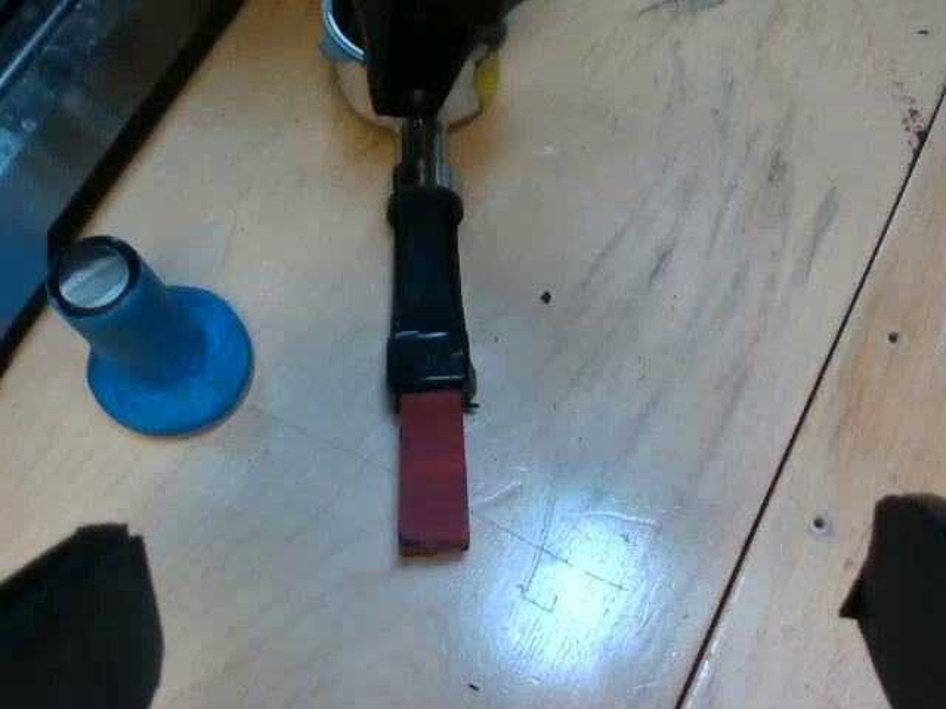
The blue tamper is approximately 4.6 cm in width.
Looking through the camera, the blue tamper is about 25.5 cm away.
Measured in 3D, the distance from the blue tamper seen at (148, 347) to the table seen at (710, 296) is 18.2 cm.
